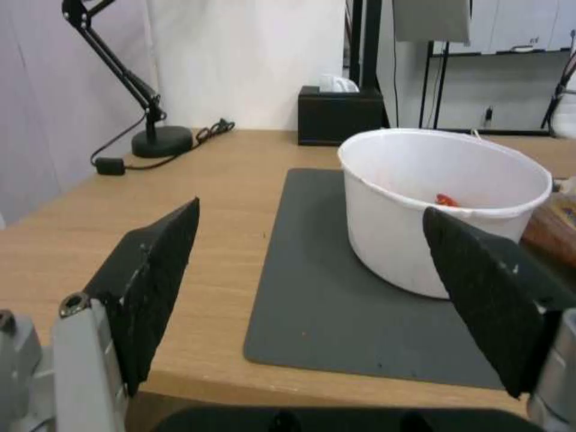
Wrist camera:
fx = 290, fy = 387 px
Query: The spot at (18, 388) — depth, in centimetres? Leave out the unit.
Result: 6.7
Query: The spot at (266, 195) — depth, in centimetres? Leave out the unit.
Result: 52.0
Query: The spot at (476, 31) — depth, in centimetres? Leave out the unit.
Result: 249.0
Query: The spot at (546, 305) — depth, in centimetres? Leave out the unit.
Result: 7.1
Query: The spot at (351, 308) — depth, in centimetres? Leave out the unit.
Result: 30.7
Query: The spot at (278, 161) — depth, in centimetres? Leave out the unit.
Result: 65.4
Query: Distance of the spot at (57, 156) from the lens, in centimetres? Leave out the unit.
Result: 92.6
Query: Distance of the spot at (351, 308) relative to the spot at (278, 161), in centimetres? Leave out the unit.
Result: 39.4
